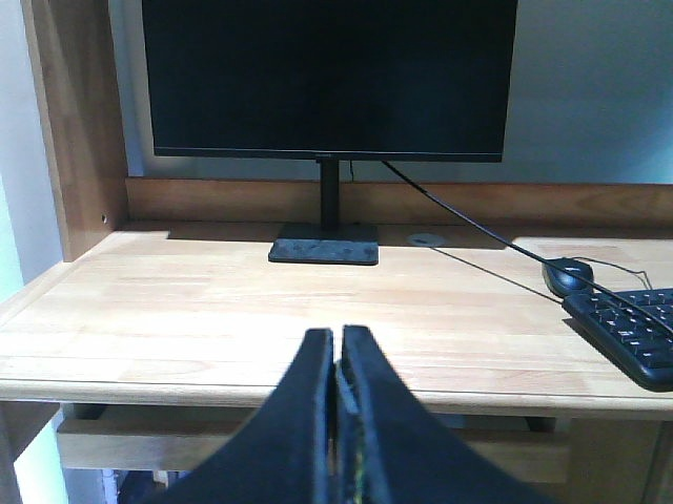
Q1. Calculate the distance from the mouse @ 566,279 to the keyboard @ 631,334. Answer in a sentence.
A1. The 3D distance between the mouse @ 566,279 and the keyboard @ 631,334 comes to 0.15 meters.

Q2. Under 0.29 meters from the camera, the keyboard @ 631,334?
A2. No.

Q3. Work out which of the mouse @ 566,279 and the spot at pixel 256,158 is closer to the camera. Answer in a sentence.
A3. Of the mouse @ 566,279 and the spot at pixel 256,158, nearest the camera position is the mouse @ 566,279.

Q4. What margin of depth does the spot at pixel 314,17 have over the spot at pixel 29,411? Answer in a sentence.
A4. Along the optical axis, the spot at pixel 314,17 lies beyond the spot at pixel 29,411 by 0.13 meters.

Q5. What depth does the camera see the black monitor @ 328,79 at? Answer in a sentence.
A5. Relative to the camera, the black monitor @ 328,79 sits at a depth of 0.77 meters.

Q6. For this image, determine the depth of the spot at pixel 4,78. Answer in a sentence.
A6. The camera is separated from the spot at pixel 4,78 by 0.71 meters.

